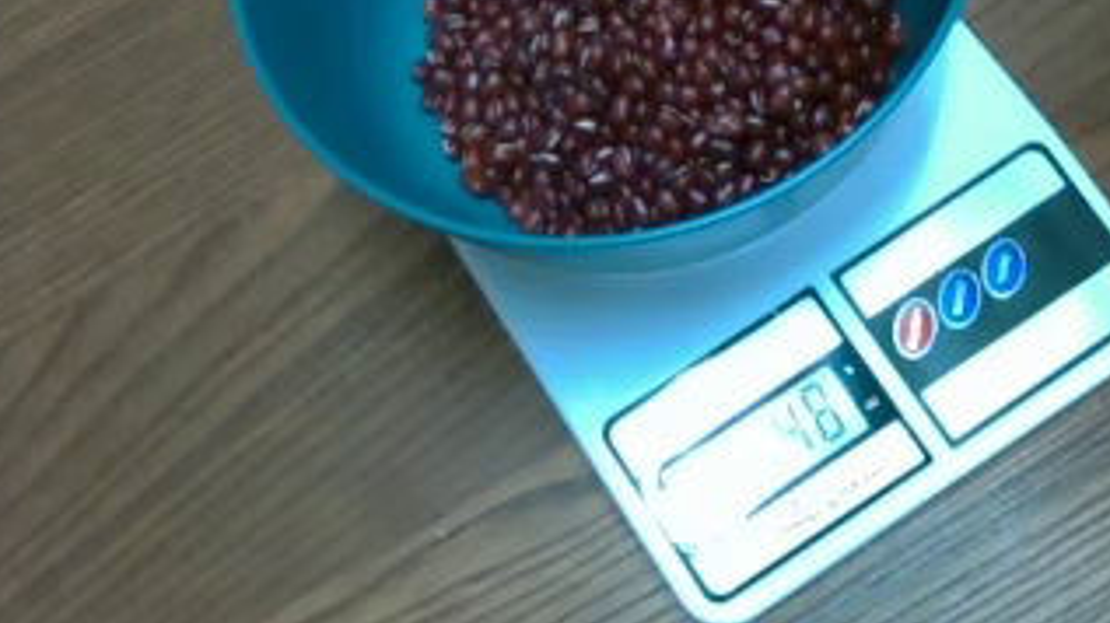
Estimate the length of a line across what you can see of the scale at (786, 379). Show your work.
Real span ≈ 15.1 cm
Edge pixels: (583, 444), (1058, 139)
Span in the image = √((1058 - 583)² + (444 - 139)²) = 564 px
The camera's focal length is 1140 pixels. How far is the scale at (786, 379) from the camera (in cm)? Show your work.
Distance = focal length × real span / span in the image = 1140 × 15.1 / 564 = 30.5 cm
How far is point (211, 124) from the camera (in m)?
0.361
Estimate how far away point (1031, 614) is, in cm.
29.5
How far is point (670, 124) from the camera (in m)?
0.283
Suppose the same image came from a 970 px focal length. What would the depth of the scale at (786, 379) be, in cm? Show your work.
Distance = focal length × real span / span in the image = 970 × 15.1 / 564 = 26.0 cm
